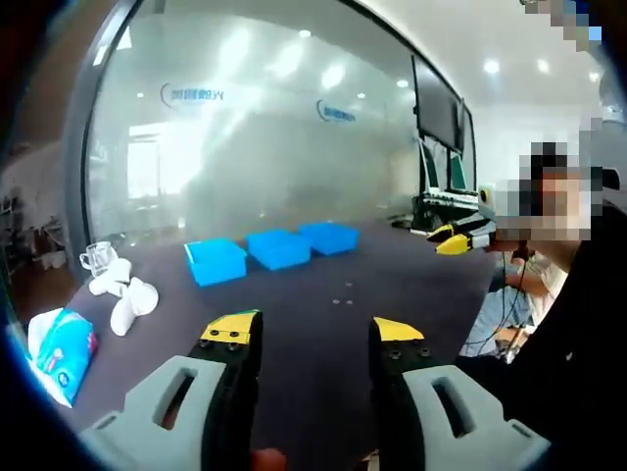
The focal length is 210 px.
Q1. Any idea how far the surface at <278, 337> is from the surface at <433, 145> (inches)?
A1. 47.1 inches

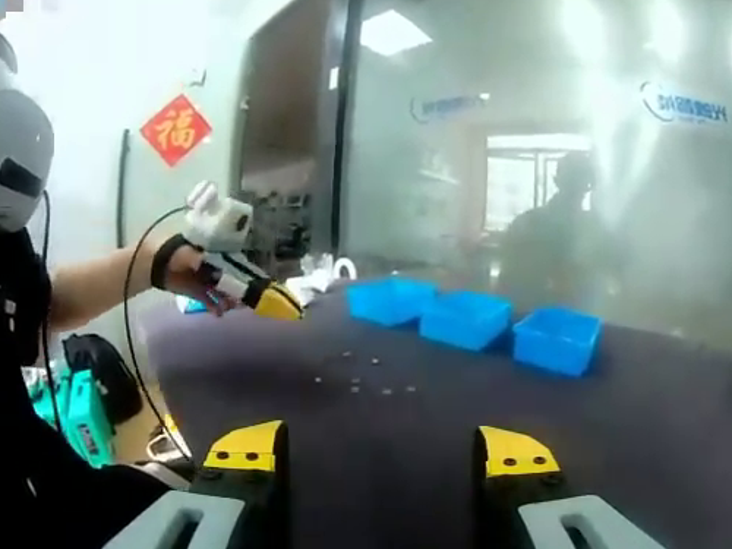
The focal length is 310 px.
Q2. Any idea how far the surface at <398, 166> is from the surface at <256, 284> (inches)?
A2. 27.3 inches

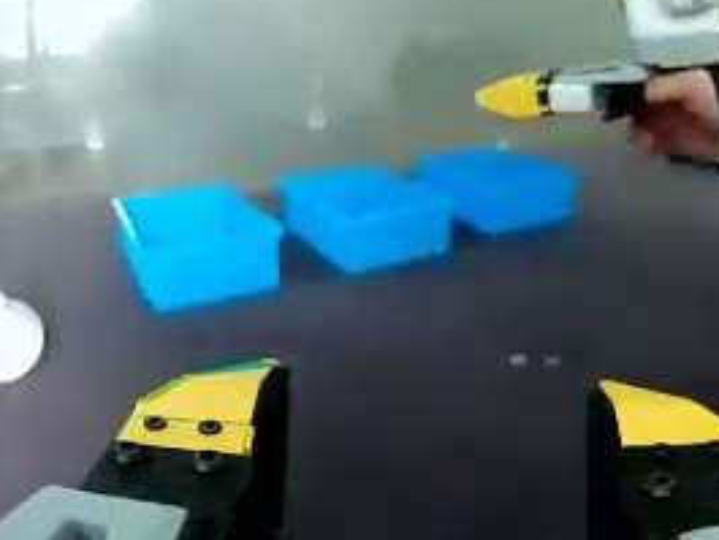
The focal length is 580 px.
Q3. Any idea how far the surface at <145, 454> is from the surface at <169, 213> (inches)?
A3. 19.9 inches

